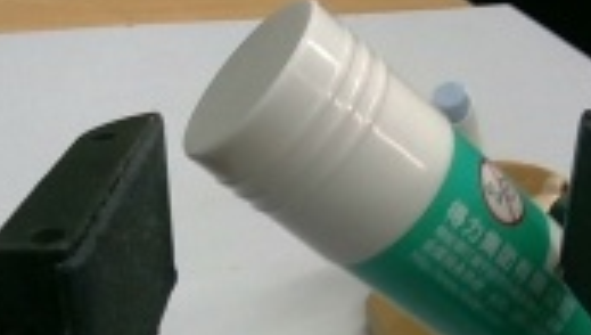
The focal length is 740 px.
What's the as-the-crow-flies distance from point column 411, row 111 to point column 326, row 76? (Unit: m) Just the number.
0.013
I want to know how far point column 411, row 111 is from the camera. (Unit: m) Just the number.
0.093
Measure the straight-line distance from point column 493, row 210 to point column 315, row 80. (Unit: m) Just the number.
0.031
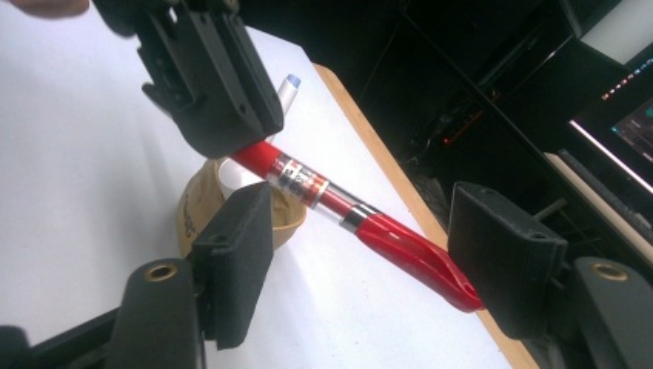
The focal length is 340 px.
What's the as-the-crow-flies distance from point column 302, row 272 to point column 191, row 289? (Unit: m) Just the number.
0.243
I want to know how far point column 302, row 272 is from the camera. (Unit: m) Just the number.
0.293
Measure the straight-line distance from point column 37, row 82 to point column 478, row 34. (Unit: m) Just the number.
1.485
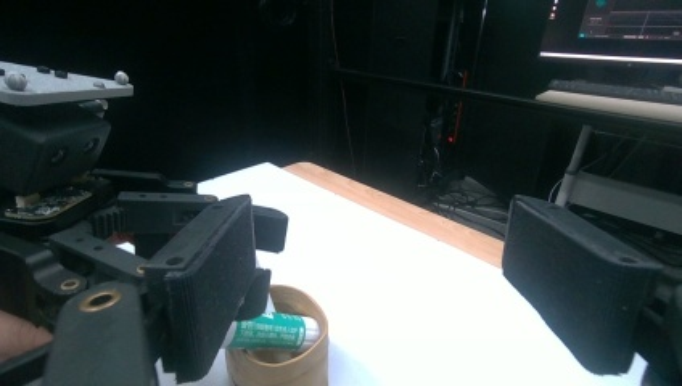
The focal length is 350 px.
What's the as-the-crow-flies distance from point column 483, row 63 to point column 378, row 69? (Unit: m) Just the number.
0.783
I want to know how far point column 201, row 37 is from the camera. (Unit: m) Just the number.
1.222
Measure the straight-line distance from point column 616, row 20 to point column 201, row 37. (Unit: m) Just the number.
1.482
